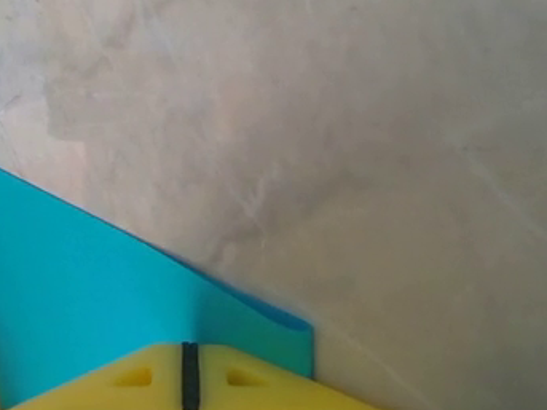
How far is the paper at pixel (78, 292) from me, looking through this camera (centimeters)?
Approx. 11.3 centimeters.
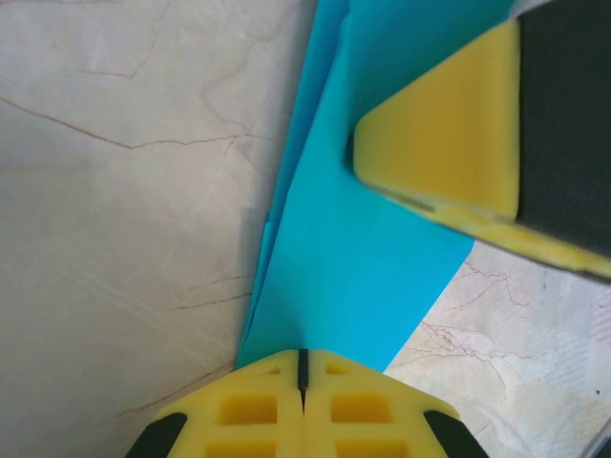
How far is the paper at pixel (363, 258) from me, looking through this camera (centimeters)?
Approx. 10.3 centimeters.
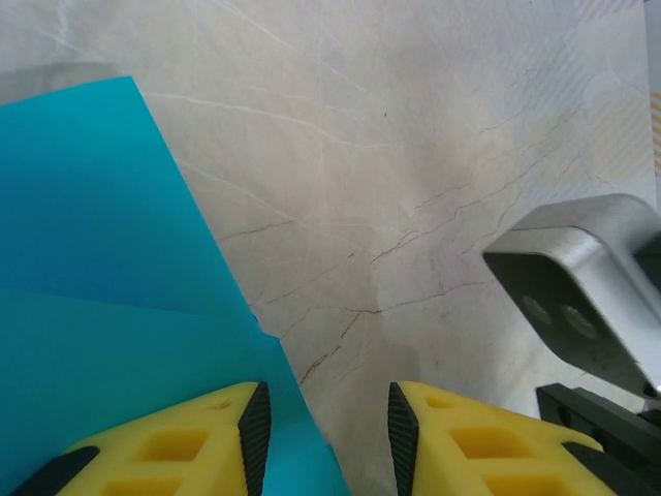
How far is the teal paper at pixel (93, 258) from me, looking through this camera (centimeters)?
Approx. 7.2 centimeters.
